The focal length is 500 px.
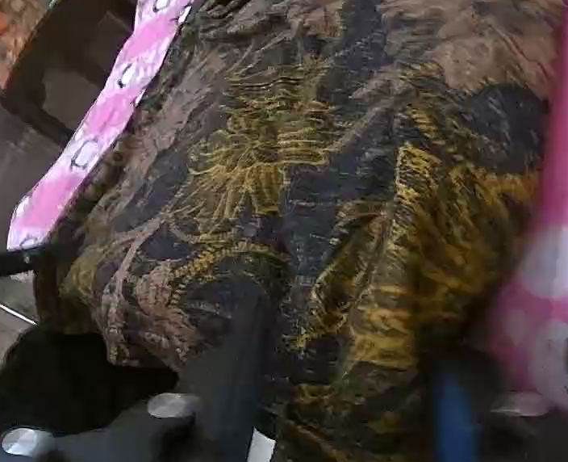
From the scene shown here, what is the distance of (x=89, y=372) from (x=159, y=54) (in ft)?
1.308

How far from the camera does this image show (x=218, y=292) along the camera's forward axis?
0.184 metres

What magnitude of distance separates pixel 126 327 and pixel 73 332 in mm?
165

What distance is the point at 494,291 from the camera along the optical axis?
0.111 metres

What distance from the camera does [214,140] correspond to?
0.783 feet

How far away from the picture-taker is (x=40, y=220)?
512 millimetres

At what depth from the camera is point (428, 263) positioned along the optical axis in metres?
0.112

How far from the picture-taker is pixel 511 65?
0.368 ft

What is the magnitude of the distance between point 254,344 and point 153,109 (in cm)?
37.0

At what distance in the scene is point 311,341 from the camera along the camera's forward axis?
5.17 inches

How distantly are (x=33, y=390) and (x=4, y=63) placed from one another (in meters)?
2.237

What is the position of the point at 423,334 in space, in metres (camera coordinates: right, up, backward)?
(0.032, -0.024, -0.111)

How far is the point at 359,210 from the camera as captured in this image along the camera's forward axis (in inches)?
5.41

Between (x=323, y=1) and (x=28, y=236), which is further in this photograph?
(x=28, y=236)

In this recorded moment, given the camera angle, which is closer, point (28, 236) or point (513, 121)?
point (513, 121)

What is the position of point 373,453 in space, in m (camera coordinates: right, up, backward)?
(0.021, -0.056, -0.114)

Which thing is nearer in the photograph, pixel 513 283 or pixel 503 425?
pixel 503 425

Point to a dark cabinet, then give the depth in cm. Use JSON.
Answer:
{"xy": [88, 15], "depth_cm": 169.8}
